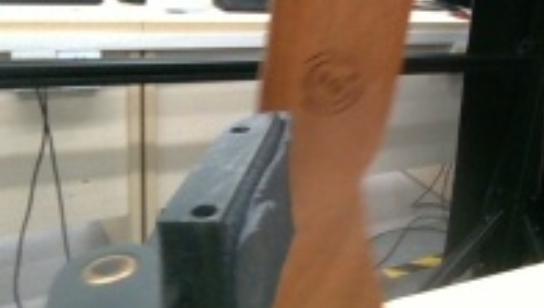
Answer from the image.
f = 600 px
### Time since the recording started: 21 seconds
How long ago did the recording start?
21 seconds

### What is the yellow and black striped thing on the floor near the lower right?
Hazard marking tape

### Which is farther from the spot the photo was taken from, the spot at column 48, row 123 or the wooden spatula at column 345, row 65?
Looks like the spot at column 48, row 123.

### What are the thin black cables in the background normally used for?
Carrying power or data

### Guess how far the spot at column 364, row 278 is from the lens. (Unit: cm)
The depth is 17.2 cm.

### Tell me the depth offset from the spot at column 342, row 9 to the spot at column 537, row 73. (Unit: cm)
by 118.9 cm

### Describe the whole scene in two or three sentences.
A flat brown wooden object with a circular mark stands upright in the middle, beside a dark grey block with two holes in its top. Behind them are a black horizontal bar, pale cabinets or panels and some loose black cables. A strip of yellow and black marking is on the floor at the right.

